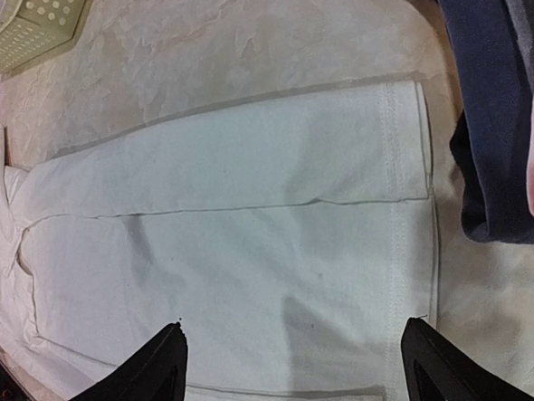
Input: Which direction and how far sideways to align the fingertips with the white cloth at (268, 224)? Reply in plain English.
Output: Measured sideways from the fingers, the position of the white cloth at (268, 224) is 0.014 meters left.
Input: Ignoring left-right and up-down, how far ahead of the fingers along the approach axis is the white cloth at (268, 224)? Reply in plain English.
Output: The white cloth at (268, 224) lies ahead of the gripper tips, along the gripper axis, by 0.084 meters.
